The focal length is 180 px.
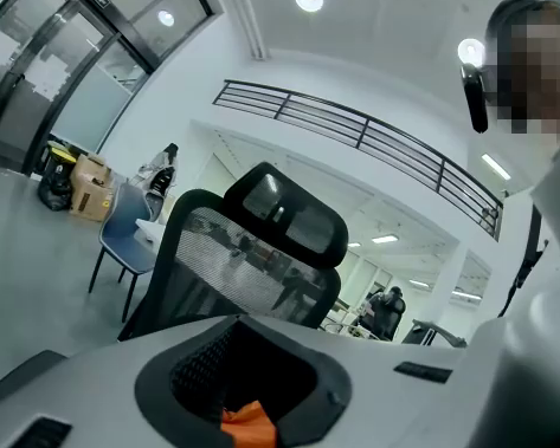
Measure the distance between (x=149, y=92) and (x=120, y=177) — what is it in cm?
153.0

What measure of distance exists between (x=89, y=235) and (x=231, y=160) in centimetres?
443.9

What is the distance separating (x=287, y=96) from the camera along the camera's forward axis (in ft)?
10.197

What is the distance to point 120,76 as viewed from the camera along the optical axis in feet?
13.816

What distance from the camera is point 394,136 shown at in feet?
9.123

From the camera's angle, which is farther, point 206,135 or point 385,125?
point 206,135

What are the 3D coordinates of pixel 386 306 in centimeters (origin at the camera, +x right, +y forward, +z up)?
(117.5, 177.1, -87.4)

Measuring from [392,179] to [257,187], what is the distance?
9.182 feet

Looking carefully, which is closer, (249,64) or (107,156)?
(107,156)

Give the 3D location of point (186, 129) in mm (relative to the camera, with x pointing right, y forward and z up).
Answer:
(-1880, 3130, 2021)

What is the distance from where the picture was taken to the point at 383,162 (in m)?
2.574

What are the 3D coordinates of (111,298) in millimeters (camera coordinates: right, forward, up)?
(-1208, 900, -575)

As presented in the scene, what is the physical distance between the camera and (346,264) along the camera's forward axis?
679.1 centimetres

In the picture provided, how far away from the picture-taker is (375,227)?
14.302 feet

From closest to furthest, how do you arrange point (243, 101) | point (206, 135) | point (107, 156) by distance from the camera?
1. point (107, 156)
2. point (243, 101)
3. point (206, 135)

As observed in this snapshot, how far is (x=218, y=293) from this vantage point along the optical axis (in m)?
0.386

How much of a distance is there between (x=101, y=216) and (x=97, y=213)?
91 mm

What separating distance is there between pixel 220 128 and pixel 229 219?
3366 millimetres

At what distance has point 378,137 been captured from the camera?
2.812 m

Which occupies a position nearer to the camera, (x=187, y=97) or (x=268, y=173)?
(x=268, y=173)

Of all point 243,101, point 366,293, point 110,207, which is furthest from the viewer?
point 366,293

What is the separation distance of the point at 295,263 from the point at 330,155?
258.0 centimetres

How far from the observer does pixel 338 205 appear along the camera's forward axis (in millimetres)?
4473
